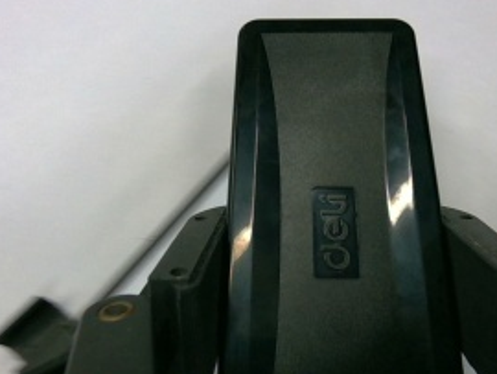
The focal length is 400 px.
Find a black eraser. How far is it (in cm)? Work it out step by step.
Location: (334, 216)
Edges: (231, 223), (440, 223)
Size in pixels = 440 - 231 = 209 px
Physical size ≈ 4.4 cm
Depth = focal length × physical size / size in pixels = 400 × 4.4 / 209 = 8.4 cm
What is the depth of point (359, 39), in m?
0.10
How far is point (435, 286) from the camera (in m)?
0.08
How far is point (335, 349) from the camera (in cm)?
7.5
